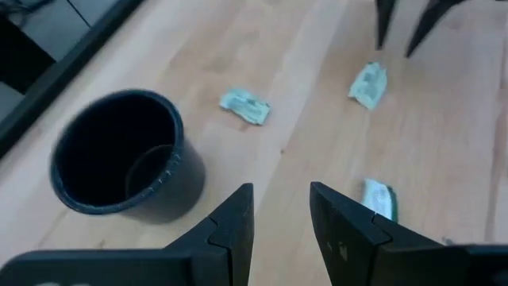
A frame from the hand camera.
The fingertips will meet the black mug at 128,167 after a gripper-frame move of 0.145 m left, 0.058 m down and 0.148 m forward.
